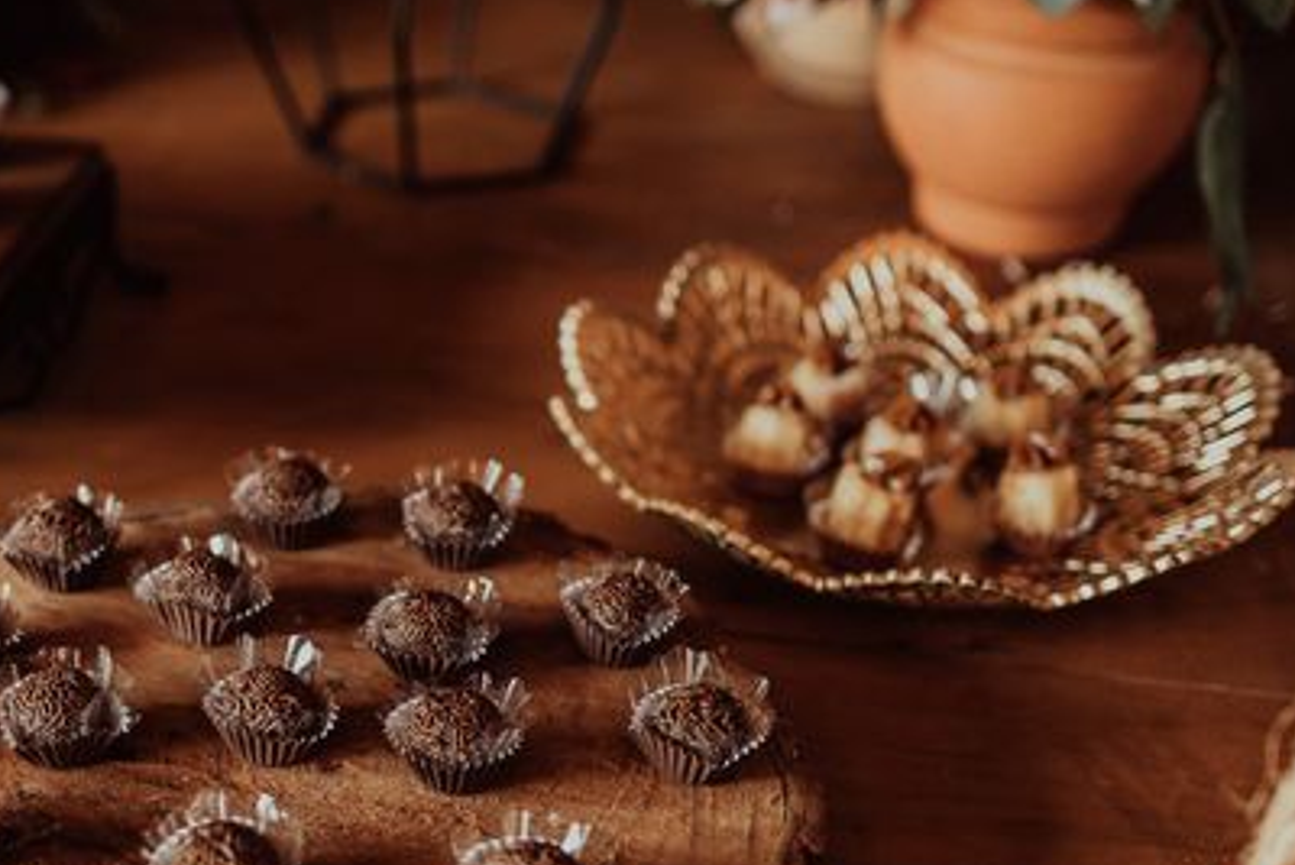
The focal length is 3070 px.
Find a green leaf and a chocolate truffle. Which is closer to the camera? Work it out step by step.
Green leaf: at (1225, 183), depth ≈ 108.8 cm
Chocolate truffle: at (225, 860), depth ≈ 81.1 cm
Depths: 81.1 < 108.8
Answer: chocolate truffle
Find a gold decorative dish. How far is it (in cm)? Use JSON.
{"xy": [934, 345], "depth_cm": 109.8}
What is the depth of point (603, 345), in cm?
103.6
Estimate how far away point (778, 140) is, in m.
1.362
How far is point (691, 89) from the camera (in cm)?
142.8
